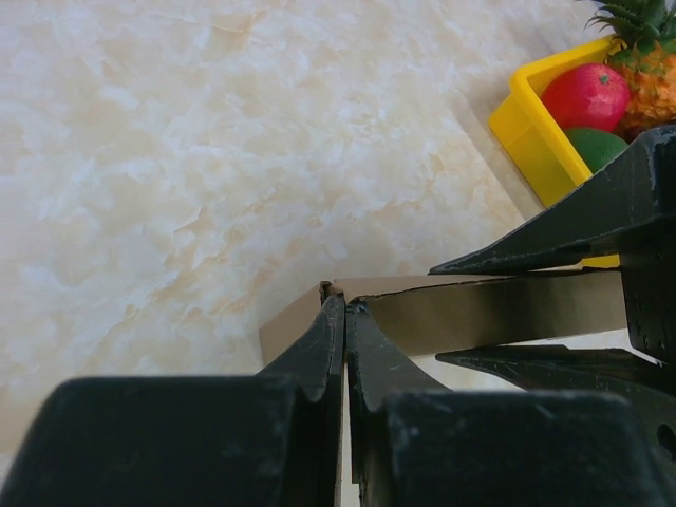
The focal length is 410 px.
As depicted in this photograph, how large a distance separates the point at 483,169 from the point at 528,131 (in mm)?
51

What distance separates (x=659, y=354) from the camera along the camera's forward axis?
0.138 metres

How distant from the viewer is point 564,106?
1.302ft

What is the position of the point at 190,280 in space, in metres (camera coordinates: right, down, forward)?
(-0.098, 0.017, 0.265)

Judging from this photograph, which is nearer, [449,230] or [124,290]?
[124,290]

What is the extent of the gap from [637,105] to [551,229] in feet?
1.254

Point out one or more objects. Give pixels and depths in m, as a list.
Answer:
- paper box (496, 311): 0.174 m
- tray (528, 127): 0.370 m

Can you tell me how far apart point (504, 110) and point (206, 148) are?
276 millimetres

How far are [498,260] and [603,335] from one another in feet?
0.962

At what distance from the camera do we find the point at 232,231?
0.939 feet

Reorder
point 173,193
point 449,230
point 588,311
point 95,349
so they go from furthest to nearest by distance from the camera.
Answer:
1. point 449,230
2. point 173,193
3. point 95,349
4. point 588,311

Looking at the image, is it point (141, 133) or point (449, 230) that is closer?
point (141, 133)

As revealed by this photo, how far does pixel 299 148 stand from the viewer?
0.328 m

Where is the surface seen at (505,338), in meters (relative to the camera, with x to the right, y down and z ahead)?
(0.070, 0.036, 0.177)

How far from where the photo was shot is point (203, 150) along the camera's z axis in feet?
0.977

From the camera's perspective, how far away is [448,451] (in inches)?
1.20

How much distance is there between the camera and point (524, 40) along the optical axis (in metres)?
0.492

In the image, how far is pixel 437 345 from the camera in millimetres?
165
